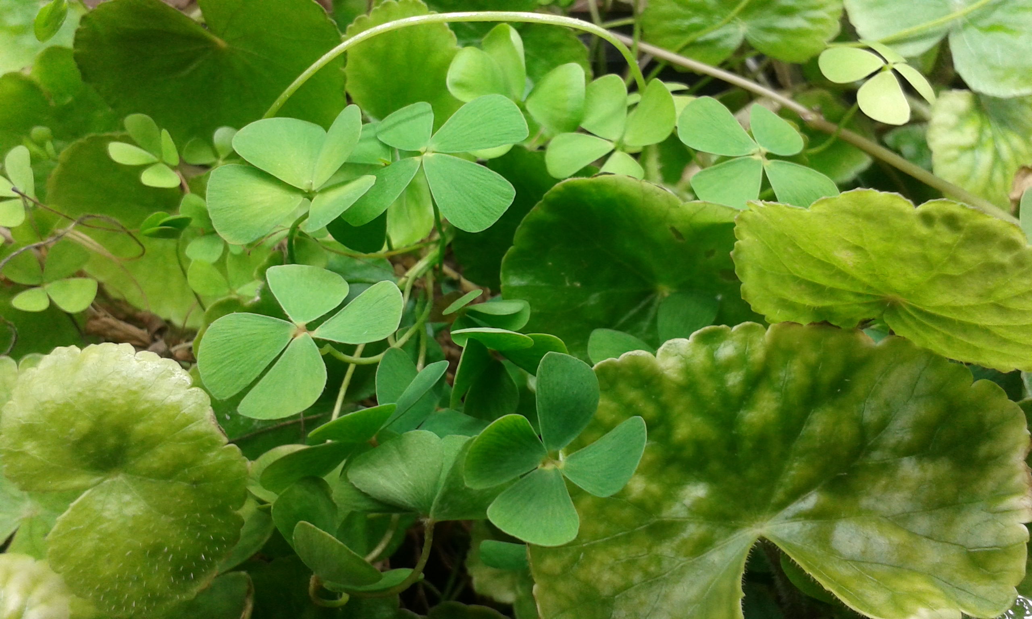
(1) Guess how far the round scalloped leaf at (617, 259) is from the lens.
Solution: 0.181 m
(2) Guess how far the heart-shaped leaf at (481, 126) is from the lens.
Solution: 0.162 m
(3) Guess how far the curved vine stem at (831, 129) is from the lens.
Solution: 0.218 m
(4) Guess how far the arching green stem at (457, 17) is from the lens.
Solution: 0.178 m
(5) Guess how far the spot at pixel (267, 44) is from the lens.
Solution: 0.200 m
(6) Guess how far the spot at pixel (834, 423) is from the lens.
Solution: 0.156 m
